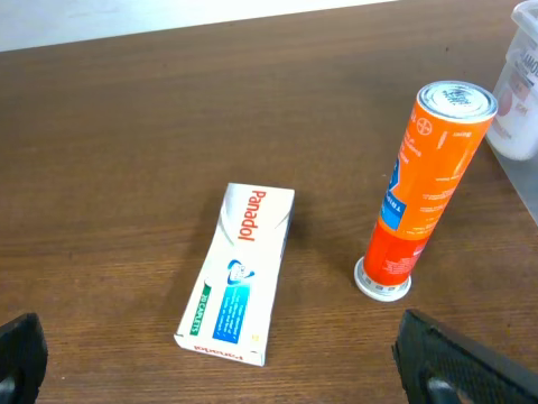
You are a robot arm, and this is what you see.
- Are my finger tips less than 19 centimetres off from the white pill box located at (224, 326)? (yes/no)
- yes
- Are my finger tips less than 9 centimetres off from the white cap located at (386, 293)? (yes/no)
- no
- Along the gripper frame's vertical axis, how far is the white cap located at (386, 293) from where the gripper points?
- 7.9 centimetres down
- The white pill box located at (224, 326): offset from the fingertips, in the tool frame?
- 0.1 centimetres right, 7.9 centimetres down, 8.1 centimetres forward
